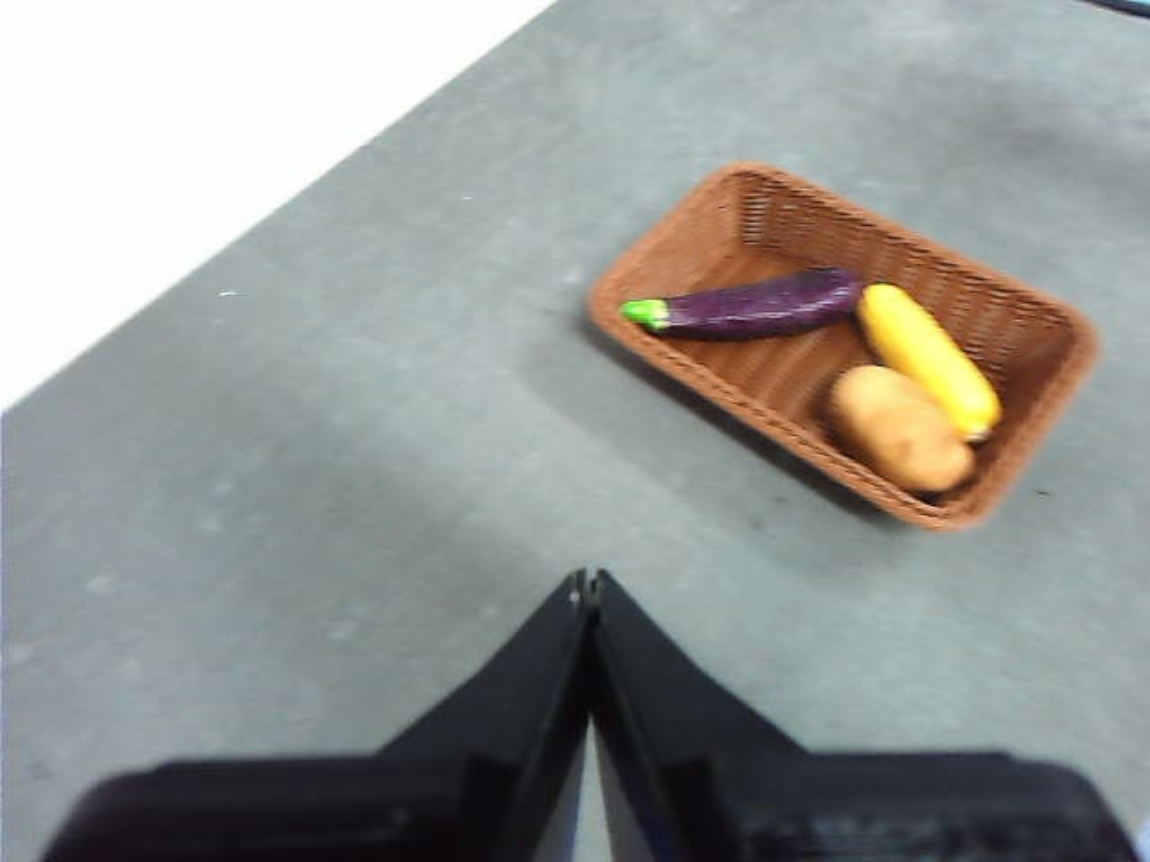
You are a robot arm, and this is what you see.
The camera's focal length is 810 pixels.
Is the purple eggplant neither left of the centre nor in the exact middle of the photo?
yes

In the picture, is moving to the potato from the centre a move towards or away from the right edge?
towards

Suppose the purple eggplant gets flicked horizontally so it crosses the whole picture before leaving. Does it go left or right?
left

